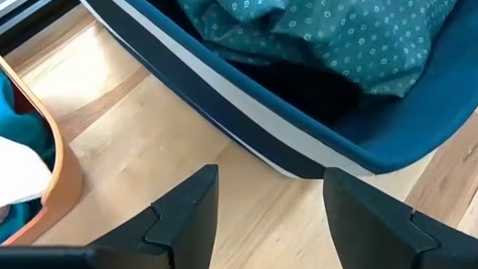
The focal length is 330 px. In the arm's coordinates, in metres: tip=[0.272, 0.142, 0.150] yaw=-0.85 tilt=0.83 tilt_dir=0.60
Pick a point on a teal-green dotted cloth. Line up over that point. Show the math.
Teal-green dotted cloth: pixel (351, 6)
Where the gripper would land: (232, 245)
Offset right in the image ≈ 0.049 m
Offset up in the image ≈ 0.104 m
Image right, in the arm's axes = (cos(yaw), sin(yaw)) = (cos(-0.85), sin(-0.85)) = (0.660, -0.751)
Image up, in the arm's axes = (-sin(yaw), cos(yaw)) = (0.751, 0.660)
Move = offset right * image right + offset up * image up = 0.049 * (0.660, -0.751) + 0.104 * (0.751, 0.660) = (0.110, 0.032) m
Goal = tip + move = (0.272, 0.142) + (0.110, 0.032) = (0.382, 0.174) m
Length of the move = sqrt(0.110^2 + 0.032^2) = 0.115 m
Lined up before the move (within 0.02 m)? 0.115 >= 0.02, so no
